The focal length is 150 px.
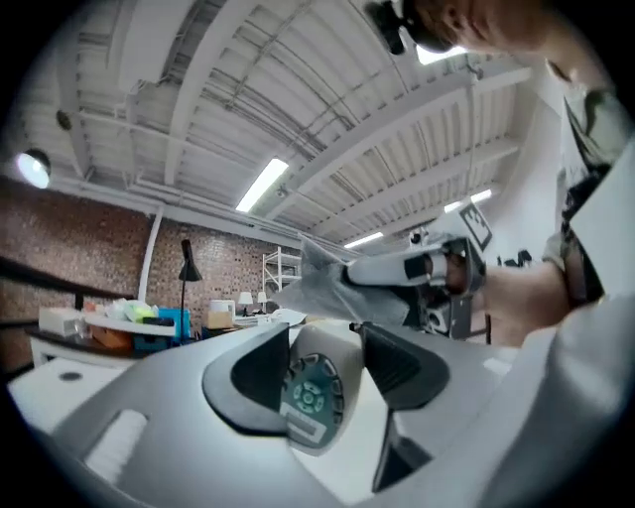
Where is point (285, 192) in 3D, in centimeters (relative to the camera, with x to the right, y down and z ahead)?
(-52.9, -85.4, 209.7)

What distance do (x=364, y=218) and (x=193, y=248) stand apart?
13.206 ft

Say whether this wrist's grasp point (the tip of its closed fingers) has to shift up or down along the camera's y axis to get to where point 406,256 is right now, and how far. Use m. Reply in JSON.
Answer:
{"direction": "up", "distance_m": 0.048}

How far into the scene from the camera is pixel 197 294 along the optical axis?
6.694 ft

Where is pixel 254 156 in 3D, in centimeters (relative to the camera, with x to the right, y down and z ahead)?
(-98.6, -140.1, 189.9)

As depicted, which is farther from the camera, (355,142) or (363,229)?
(363,229)

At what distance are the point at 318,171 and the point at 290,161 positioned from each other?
1.686ft

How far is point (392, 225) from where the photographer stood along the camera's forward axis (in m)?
4.38

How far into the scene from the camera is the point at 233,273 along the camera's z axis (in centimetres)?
263.4

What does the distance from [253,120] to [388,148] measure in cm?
198.6

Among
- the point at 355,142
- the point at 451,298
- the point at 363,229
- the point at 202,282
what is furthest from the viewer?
the point at 363,229

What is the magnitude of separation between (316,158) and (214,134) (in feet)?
4.84

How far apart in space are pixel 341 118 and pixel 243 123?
124.6 cm

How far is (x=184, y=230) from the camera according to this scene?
2.10 m

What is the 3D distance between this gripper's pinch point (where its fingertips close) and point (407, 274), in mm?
80

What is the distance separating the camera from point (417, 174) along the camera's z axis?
98.83 inches

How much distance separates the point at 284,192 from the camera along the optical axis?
2.09 meters

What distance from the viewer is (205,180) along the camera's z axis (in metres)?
2.07

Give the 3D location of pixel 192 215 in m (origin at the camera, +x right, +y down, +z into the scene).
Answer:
(-2.375, -0.650, 2.249)

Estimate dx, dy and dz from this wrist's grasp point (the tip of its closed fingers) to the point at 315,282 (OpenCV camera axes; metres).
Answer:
(-0.014, -0.022, 0.037)

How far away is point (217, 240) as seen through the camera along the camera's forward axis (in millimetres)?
2564

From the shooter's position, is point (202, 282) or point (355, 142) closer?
point (355, 142)

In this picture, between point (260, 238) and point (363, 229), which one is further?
point (363, 229)

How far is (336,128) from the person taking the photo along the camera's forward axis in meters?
1.70

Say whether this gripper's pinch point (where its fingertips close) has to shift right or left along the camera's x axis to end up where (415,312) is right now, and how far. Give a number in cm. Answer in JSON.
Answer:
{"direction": "right", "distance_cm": 10.9}

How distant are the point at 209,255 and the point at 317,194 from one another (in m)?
2.41

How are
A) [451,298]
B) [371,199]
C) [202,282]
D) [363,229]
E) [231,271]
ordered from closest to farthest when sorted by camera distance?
[451,298]
[202,282]
[231,271]
[371,199]
[363,229]
